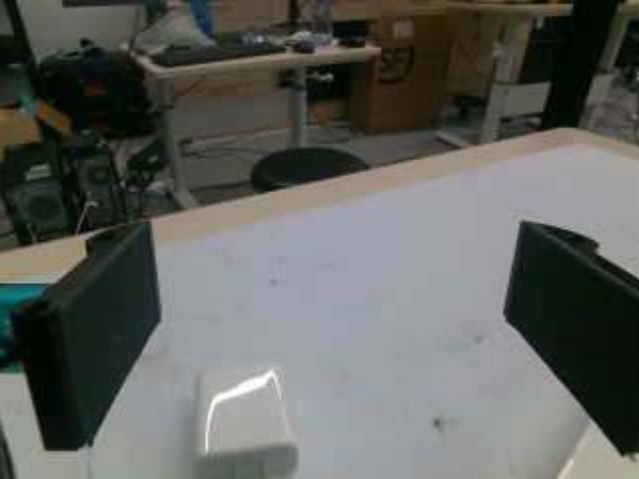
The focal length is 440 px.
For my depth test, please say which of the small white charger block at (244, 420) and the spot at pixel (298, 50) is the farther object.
The spot at pixel (298, 50) is farther.

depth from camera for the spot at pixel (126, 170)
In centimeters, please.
Looks like 208.6 centimeters.

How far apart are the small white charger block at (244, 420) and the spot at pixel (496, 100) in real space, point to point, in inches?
Roughly 93.2 inches in a straight line.

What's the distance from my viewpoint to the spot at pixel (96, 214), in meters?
1.515 meters.

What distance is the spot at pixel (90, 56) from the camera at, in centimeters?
236.1 centimeters from the camera.

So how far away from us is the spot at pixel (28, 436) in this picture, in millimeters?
220 millimeters or so.

